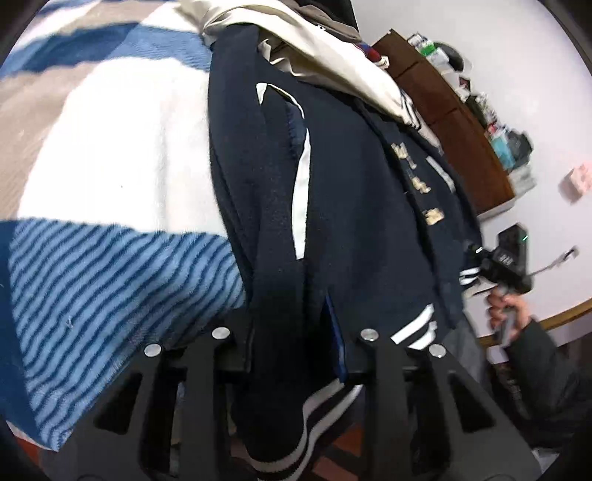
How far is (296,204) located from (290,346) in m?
0.07

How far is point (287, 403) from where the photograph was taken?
82 millimetres

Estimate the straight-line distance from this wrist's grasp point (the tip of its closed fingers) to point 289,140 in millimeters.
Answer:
96

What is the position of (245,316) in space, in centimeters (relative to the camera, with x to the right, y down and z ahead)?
(-2.0, 3.1, 8.7)

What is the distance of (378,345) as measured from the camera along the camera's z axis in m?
0.07

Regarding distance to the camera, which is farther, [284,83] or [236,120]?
[284,83]

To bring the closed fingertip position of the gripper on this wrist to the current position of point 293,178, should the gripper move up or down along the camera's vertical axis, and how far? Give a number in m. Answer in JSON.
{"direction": "up", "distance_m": 0.068}

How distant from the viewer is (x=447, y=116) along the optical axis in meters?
0.80

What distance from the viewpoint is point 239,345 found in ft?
0.24

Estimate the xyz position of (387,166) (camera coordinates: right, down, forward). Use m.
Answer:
(0.101, -0.081, 0.227)

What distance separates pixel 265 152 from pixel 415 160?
0.28m

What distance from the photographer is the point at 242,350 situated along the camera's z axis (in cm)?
7.1

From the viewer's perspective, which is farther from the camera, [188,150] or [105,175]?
[188,150]

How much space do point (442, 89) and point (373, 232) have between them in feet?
3.88

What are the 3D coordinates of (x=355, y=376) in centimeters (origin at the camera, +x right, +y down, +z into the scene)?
(1.9, 4.4, 6.3)

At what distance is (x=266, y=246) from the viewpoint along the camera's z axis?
0.10 m

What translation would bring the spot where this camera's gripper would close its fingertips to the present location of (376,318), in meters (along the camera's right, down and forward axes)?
(0.052, 0.015, 0.003)

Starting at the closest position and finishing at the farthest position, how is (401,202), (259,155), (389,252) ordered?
(259,155) < (389,252) < (401,202)

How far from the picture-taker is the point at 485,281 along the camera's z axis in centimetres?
31.6

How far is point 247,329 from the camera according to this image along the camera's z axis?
8.0 cm

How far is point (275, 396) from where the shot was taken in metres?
0.08

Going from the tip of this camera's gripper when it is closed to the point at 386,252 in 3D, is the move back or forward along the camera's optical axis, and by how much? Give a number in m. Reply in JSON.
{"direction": "forward", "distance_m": 0.035}

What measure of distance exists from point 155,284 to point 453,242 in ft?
1.04

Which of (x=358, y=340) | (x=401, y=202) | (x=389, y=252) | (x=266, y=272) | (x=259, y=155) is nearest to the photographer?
(x=358, y=340)

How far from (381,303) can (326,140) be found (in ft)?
0.45

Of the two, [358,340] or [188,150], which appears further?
[188,150]

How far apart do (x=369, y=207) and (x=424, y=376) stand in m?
0.14
